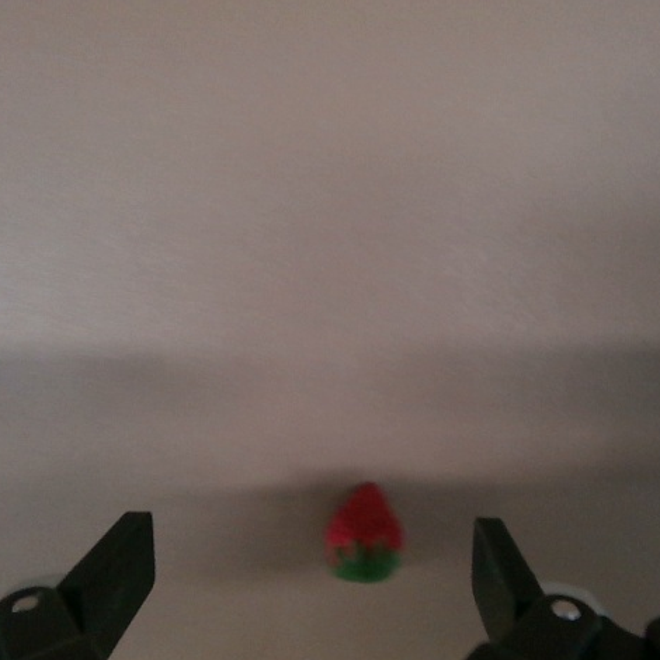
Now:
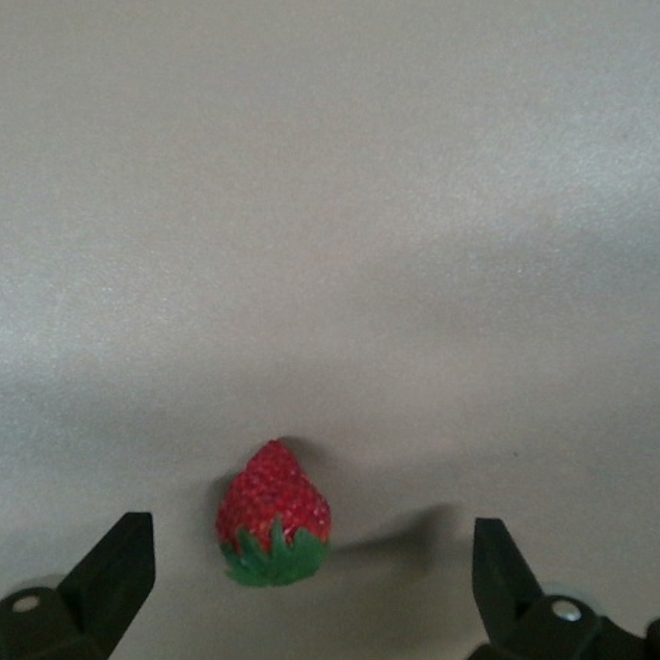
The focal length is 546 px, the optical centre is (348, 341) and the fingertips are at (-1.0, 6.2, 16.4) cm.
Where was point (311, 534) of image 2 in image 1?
[389, 548]
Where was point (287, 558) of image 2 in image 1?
[372, 565]
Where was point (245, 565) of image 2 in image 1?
[342, 567]
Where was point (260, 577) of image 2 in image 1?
[353, 576]
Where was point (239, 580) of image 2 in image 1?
[338, 576]
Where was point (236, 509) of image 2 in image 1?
[338, 528]
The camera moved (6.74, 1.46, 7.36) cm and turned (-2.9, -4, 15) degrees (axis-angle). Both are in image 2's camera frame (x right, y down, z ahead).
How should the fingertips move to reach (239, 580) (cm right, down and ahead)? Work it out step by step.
Same point in image 1: (338, 576)
Lens distortion: small
Without the rotation = (338, 576) rotated by (2.9, 4, -15) degrees = (432, 535)
Shift in x = 432 - 239 = 193 px
Pixels from centre = 432 - 348 = 84 px
Depth = (focal length · move right - pixels from centre · move ahead) / shift = (546 · 6.74 - 84 · 7.36) / 193 = (3680.04 - 618.24) / 193 = 3061.8 / 193 = 15.9 cm
Right of the camera = (x - centre x) · depth / focal length = (239 - 348) · 15.9 / 546 = -3.2 cm
Down from the camera = (y - centre y) · depth / focal length = (580 - 341) · 15.9 / 546 = 7.0 cm
From the fingertips = (right, down, depth) - fingertips = (-3.2, 7.0, 15.9) - (-1.0, 6.2, 16.4) = (-2.2, 0.8, -0.5) cm
Between the fingers? maybe
